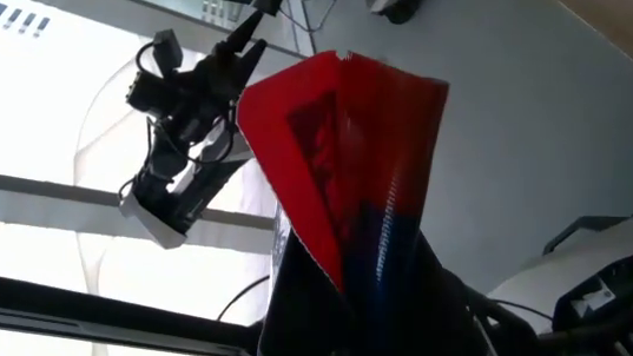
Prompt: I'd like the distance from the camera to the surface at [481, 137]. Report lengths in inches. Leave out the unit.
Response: 60.1

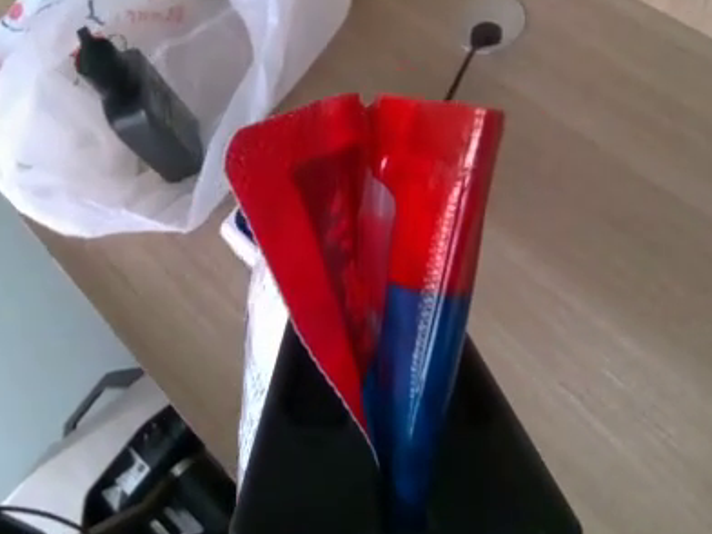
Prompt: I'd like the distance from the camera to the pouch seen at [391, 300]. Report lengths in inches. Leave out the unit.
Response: 2.8

